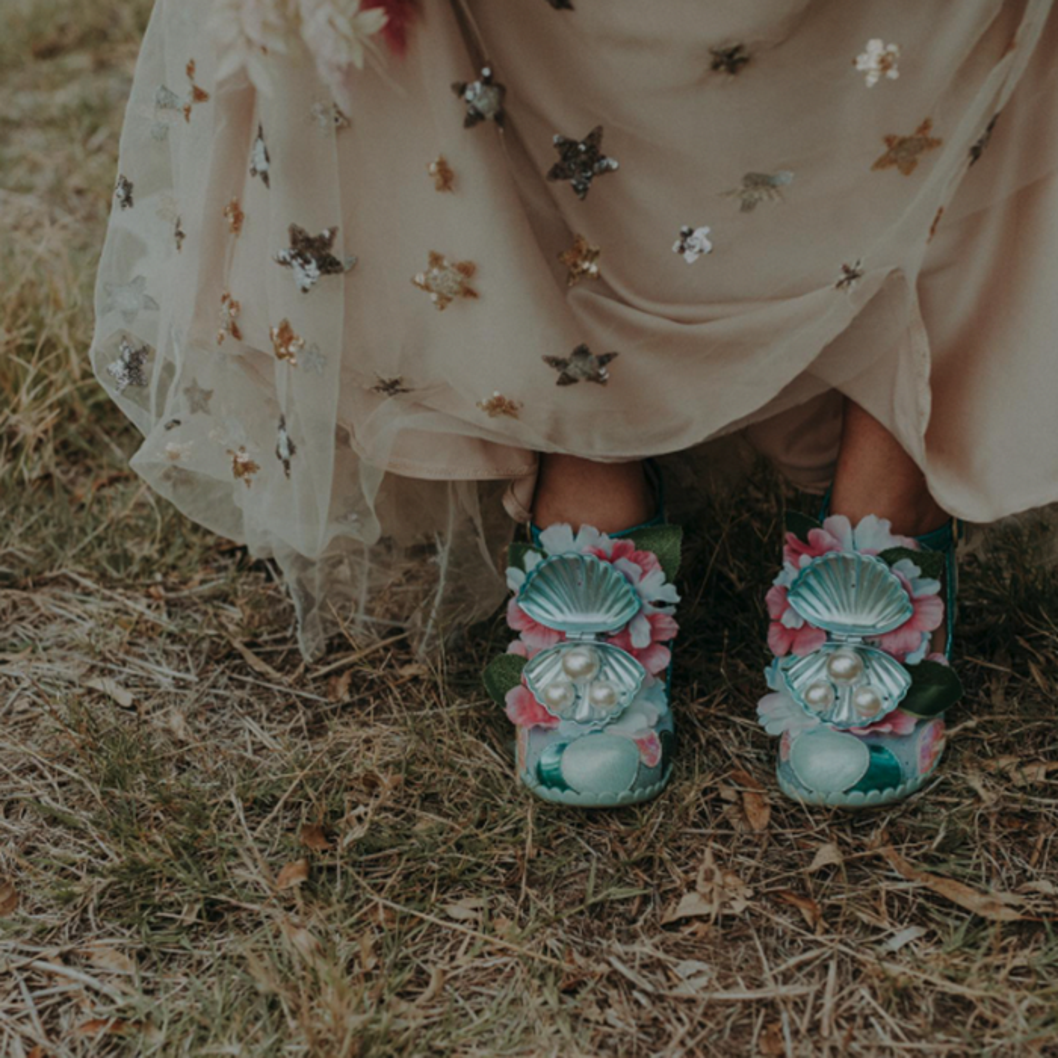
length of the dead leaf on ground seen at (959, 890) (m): 0.077
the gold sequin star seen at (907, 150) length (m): 0.034
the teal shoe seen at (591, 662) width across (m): 0.093
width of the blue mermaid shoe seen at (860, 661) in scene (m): 0.097
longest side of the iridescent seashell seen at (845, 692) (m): 0.066
